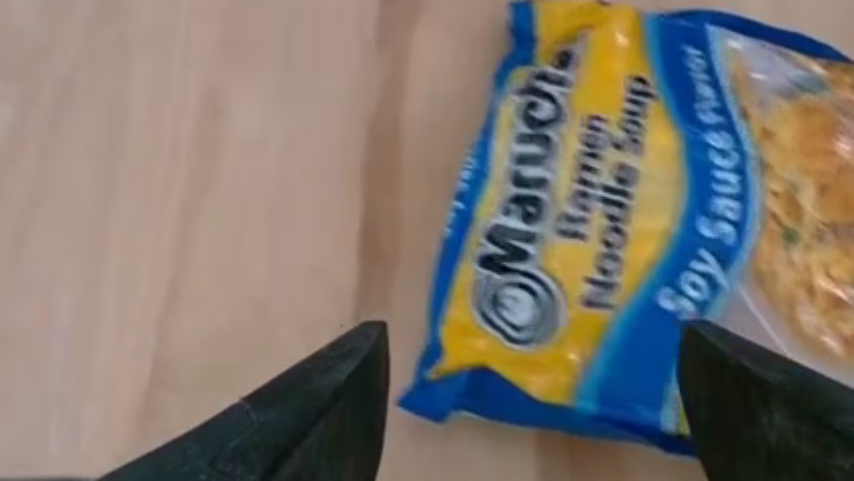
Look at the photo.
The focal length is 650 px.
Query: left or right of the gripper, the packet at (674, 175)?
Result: right
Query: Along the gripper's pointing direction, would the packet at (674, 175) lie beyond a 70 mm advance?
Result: Nope.
